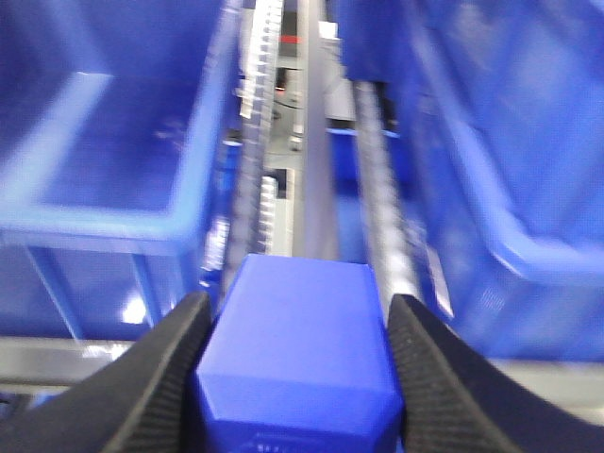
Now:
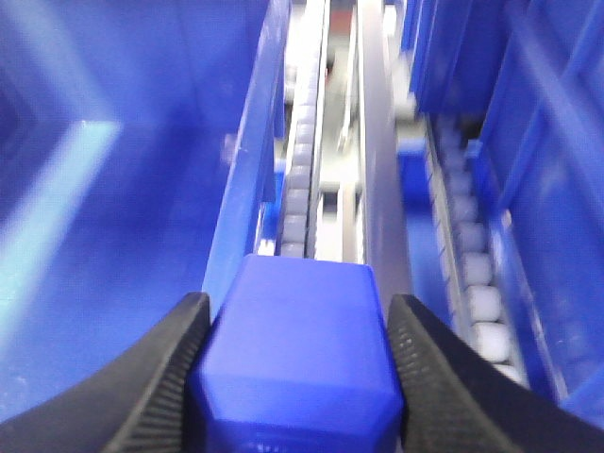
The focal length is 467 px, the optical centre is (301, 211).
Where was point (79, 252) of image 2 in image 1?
[81, 153]
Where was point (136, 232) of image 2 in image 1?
[125, 143]
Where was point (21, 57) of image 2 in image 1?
[36, 14]
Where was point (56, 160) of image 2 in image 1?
[58, 97]
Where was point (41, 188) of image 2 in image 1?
[48, 113]
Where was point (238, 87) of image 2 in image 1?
[206, 46]
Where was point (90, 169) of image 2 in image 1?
[86, 103]
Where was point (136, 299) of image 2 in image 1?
[127, 182]
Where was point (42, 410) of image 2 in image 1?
on the gripper
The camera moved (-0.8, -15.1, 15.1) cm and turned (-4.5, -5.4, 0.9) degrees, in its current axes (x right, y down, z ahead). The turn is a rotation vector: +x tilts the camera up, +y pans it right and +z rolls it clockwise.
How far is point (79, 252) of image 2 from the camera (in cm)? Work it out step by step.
Match in image 1: (81, 153)
Lens distortion: small
With the camera's turn undone = (81, 153) rotated by (4.5, 5.4, -0.9) degrees = (129, 121)
Disparity in y = 121 - 252 = -131 px
Pixels from centre = 121 - 211 = -90 px
Depth = (focal length * move down - pixels from centre * move ahead) / disparity = (467 * (-15.1) - (-90) * 15.1) / (-131) = (-7051.7 - (-1359)) / (-131) = -5692.7 / (-131) = 43.5 cm
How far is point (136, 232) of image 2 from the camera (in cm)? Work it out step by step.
Match in image 1: (125, 143)
Lens distortion: small
With the camera's turn undone = (125, 143) rotated by (4.5, 5.4, -0.9) degrees = (170, 110)
Disparity in y = 110 - 232 = -122 px
Pixels from centre = 110 - 211 = -101 px
Depth = (focal length * move down - pixels from centre * move ahead) / disparity = (467 * (-15.1) - (-101) * 15.1) / (-122) = (-7051.7 - (-1525.1)) / (-122) = -5526.6 / (-122) = 45.3 cm
